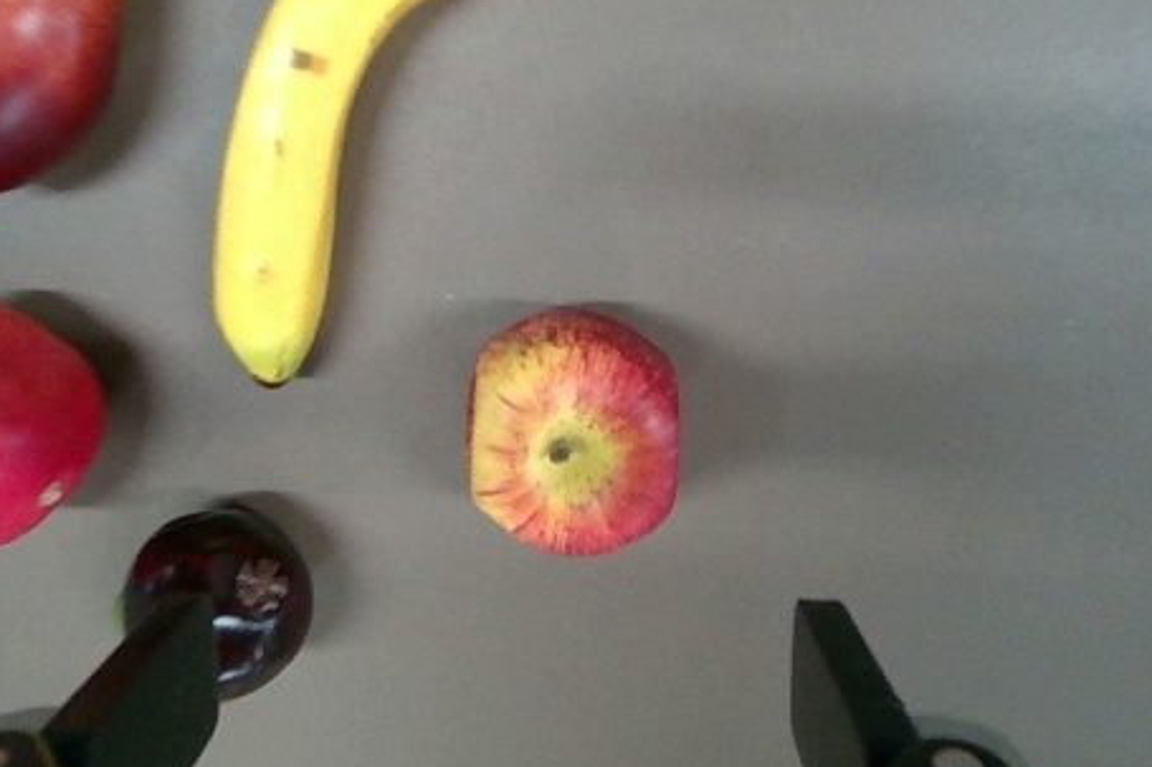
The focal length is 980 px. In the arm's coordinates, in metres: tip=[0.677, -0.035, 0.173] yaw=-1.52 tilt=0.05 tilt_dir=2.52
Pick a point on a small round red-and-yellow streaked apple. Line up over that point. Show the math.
Small round red-and-yellow streaked apple: pixel (576, 398)
Spot straight below the gripper: (542, 450)
Error right in the picture ≈ 0.010 m
Error up in the picture ≈ 0.015 m
Picture right, in the arm's axes = (cos(yaw), sin(yaw)) = (cos(-1.52), sin(-1.52)) = (0.051, -0.999)
Picture up, in the arm's axes = (-sin(yaw), cos(yaw)) = (0.999, 0.051)
Move = error right * picture right + error up * picture up = 0.010 * (0.051, -0.999) + 0.015 * (0.999, 0.051) = (0.015, -0.009) m
Goal = tip + move = (0.677, -0.035) + (0.015, -0.009) = (0.692, -0.044) m
Length of the move = sqrt(0.015^2 + (-0.009)^2) = 0.017 m
Lined up before the move (within 0.02 m)? 0.017 < 0.02, so yes
